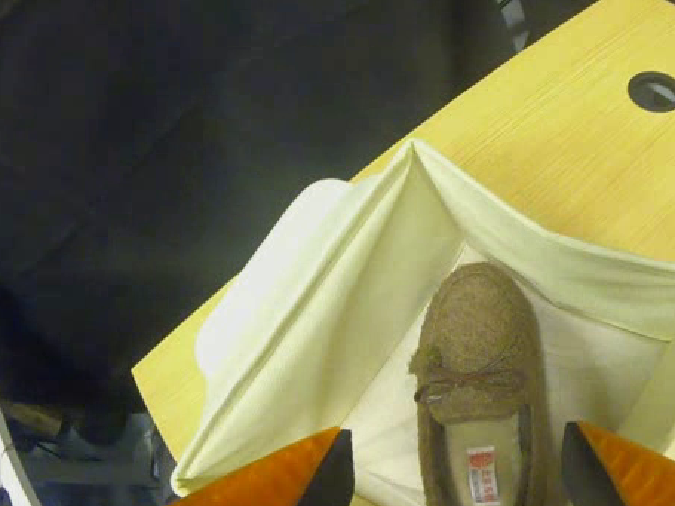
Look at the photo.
When the cream storage box at 324,315 and the wooden desk at 591,137 are compared by camera distance, the farther is the wooden desk.
Relative to the camera, the brown slipper at 481,404 sits at a depth of 296 millimeters.
Comparing the surface at 260,264 with the surface at 218,140, the object at greater depth is the surface at 218,140.
The surface at 475,101 has a depth from the camera of 456 millimeters.
